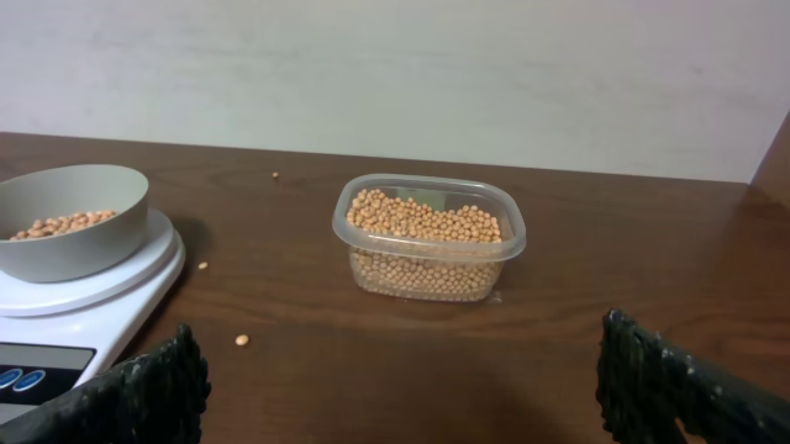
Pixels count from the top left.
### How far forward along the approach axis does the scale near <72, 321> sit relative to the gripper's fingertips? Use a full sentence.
Projected onto the approach axis, the distance from the fingertips to the scale near <72, 321> comes to 15 cm.

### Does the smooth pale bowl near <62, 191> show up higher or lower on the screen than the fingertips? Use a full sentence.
In the picture, the smooth pale bowl near <62, 191> appears higher than the fingertips.

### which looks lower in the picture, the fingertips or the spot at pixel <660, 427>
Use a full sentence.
In the picture, the spot at pixel <660, 427> appears lower than the fingertips.

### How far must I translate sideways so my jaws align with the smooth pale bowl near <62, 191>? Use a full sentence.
The left-right offset of the smooth pale bowl near <62, 191> with respect to the end effector is 28 cm to the left.

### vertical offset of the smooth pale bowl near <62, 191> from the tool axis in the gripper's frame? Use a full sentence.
The up/down offset of the smooth pale bowl near <62, 191> from the tool axis, in the end effector's frame, is 5 cm down.

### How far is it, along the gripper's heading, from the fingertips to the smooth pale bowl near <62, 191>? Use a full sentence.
Measured along the approach axis, the fingertips are short of the smooth pale bowl near <62, 191> by 24 cm.

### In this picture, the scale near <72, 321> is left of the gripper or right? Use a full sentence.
With the gripper as reference, the scale near <72, 321> sits to the left.

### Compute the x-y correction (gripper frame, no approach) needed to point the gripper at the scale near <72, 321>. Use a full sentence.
To line the gripper up with the scale near <72, 321> in its own frame, it should move 22 cm to the left and 11 cm down.

